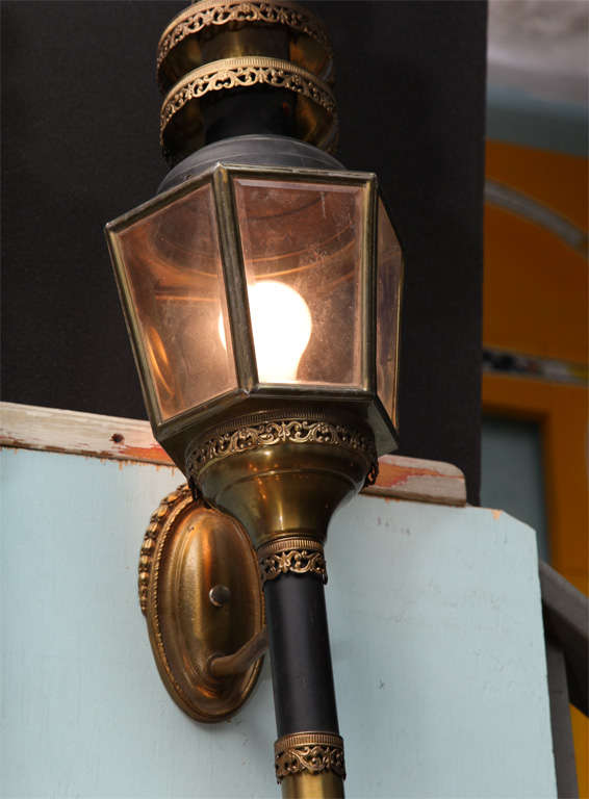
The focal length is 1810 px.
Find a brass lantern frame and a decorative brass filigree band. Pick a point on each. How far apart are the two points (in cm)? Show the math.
Brass lantern frame: at (241, 317), depth ≈ 114.4 cm
Decorative brass filigree band: at (280, 437), depth ≈ 115.0 cm
Offset in the image plane ≈ 7.9 cm
Depth offset = 115.0 − 114.4 = 0.6 cm
Straight-line distance = √(offset in the image plane² + depth offset²) = √(7.9² + 0.6²) = 7.9 cm
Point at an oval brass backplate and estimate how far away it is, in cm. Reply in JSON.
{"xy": [189, 606], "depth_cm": 133.9}
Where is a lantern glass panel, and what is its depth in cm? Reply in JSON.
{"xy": [181, 301], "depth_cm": 119.5}
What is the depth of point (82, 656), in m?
1.309
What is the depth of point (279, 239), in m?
1.176
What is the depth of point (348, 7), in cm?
180.7
